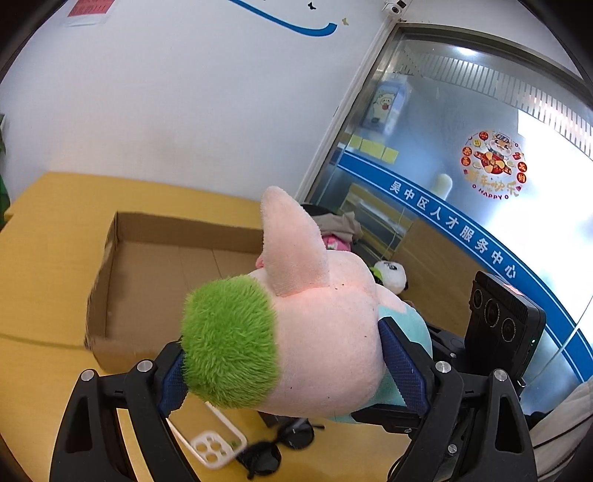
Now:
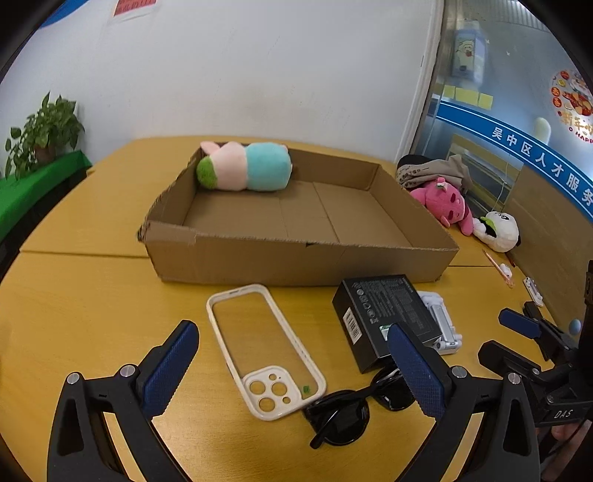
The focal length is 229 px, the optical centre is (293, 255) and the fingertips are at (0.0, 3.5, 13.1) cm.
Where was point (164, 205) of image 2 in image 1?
[94, 305]
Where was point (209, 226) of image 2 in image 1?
[132, 319]
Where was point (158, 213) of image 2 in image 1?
[93, 316]
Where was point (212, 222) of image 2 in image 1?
[133, 313]
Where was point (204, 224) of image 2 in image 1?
[126, 313]
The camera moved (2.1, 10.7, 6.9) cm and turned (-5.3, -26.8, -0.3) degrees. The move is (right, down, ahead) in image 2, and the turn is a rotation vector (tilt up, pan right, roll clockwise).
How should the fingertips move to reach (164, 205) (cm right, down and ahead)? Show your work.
Same point in image 1: (94, 305)
Lens distortion: too large to triangulate
Estimated depth ≈ 25.5 cm
Right of the camera ≈ -16.6 cm
Down from the camera ≈ -6.4 cm
Offset = (right, down, depth) − fingertips = (-16.6, -6.4, 25.5) − (0.0, 3.5, 13.1) = (-16.6, -9.9, 12.4) cm
Between the fingers? no
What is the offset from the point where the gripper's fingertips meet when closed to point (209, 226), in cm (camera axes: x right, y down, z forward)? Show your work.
Same point in image 1: (132, 319)
Lens distortion: too large to triangulate
Estimated depth ≈ 33.8 cm
Right of the camera ≈ -13.1 cm
Down from the camera ≈ -4.6 cm
Offset = (right, down, depth) − fingertips = (-13.1, -4.6, 33.8) − (0.0, 3.5, 13.1) = (-13.1, -8.1, 20.7) cm
Between the fingers? no
